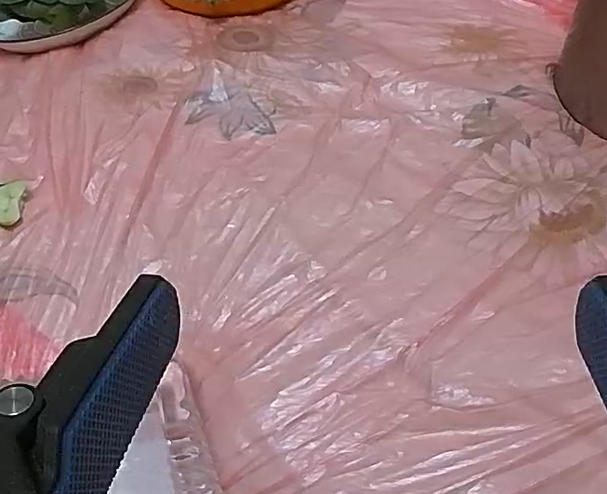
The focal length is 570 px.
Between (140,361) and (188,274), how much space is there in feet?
0.707

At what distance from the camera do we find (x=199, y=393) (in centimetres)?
27.1

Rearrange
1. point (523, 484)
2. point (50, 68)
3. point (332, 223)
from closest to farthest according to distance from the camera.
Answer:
point (523, 484) → point (332, 223) → point (50, 68)

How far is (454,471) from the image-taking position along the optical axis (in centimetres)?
22.3

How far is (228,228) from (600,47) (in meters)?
0.284

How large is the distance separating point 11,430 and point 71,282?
0.847 ft

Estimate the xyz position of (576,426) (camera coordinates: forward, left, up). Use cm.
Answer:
(22.6, -11.7, -8.5)

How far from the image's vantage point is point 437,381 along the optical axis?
0.256 metres

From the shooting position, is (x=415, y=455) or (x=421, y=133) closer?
(x=415, y=455)

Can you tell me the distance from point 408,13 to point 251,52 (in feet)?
0.483

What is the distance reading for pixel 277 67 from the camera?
432mm

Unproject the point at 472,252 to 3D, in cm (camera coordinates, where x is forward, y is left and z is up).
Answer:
(30.3, -9.2, -0.5)

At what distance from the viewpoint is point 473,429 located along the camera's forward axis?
236mm

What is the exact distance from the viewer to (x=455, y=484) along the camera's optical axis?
8.63 inches

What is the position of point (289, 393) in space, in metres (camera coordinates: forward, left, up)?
(0.264, 0.008, -0.069)

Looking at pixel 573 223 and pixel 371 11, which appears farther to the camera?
pixel 371 11

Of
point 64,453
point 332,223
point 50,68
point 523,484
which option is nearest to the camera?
point 64,453

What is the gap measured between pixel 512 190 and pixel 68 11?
43.8 centimetres

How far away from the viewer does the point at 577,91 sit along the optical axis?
1.270 ft

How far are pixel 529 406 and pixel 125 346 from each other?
201 mm

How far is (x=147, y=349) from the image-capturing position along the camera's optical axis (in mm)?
103

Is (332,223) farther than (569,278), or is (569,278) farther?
(332,223)

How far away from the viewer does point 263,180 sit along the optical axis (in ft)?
1.160
